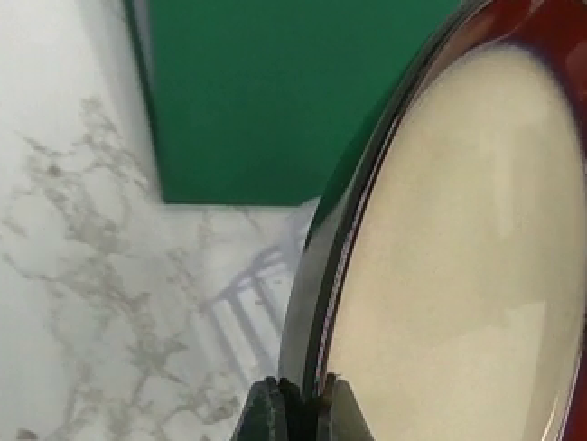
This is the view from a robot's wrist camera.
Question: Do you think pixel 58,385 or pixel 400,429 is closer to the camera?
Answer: pixel 400,429

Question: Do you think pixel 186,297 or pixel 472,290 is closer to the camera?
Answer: pixel 472,290

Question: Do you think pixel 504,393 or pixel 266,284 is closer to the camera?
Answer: pixel 504,393

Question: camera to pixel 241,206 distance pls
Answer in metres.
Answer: 0.442 metres

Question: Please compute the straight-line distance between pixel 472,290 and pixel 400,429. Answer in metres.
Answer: 0.046 metres

